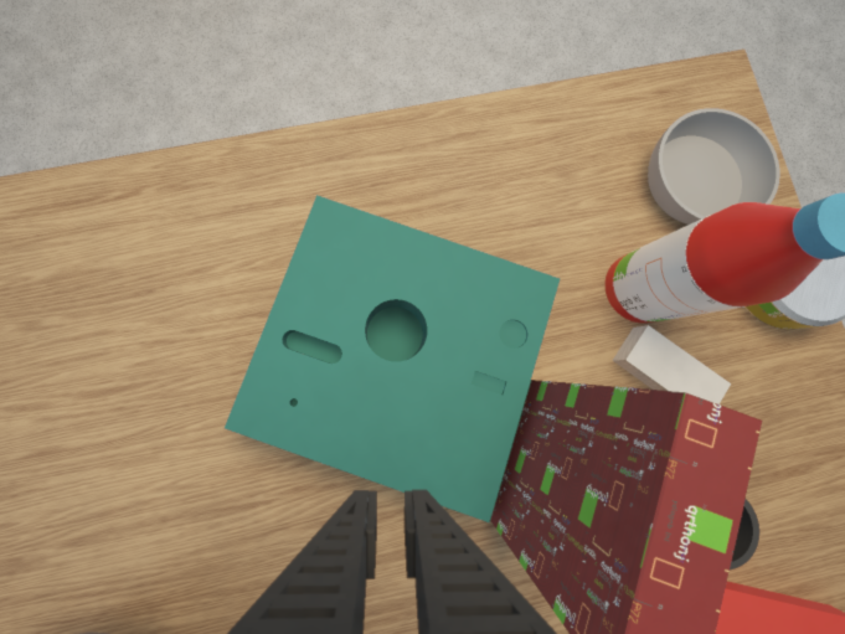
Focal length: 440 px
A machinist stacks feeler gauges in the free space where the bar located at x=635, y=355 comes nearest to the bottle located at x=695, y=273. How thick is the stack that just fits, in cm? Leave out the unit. 0.5
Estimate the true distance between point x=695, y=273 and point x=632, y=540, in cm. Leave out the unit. 17.5
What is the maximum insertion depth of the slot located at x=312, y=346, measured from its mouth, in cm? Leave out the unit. 1.5
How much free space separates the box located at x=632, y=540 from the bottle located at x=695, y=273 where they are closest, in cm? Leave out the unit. 8.4
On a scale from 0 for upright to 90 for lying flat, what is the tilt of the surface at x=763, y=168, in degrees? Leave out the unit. 10
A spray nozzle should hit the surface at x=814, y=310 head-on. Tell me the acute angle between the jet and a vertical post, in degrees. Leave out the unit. 0
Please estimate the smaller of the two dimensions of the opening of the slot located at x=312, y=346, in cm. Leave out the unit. 1.4
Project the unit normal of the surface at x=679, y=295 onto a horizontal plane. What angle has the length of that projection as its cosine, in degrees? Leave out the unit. 0
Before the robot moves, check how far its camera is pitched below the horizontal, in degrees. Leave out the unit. 82
